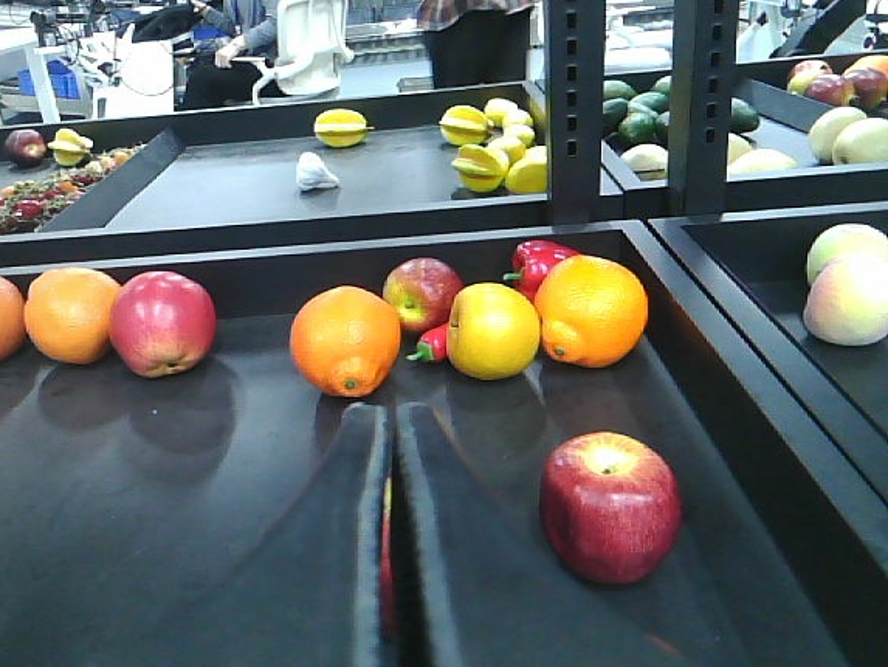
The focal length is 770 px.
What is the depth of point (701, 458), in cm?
55.5
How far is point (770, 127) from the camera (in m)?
1.349
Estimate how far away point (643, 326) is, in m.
0.665
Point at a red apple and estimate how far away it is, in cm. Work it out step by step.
Location: (611, 503)
Edges: (610, 431), (610, 582)
Span in pixels = 582 − 431 = 151 px
Physical span ≈ 8.5 cm
Depth = focal length × physical span ÷ span in pixels = 770 × 8.5 ÷ 151 = 43.3 cm
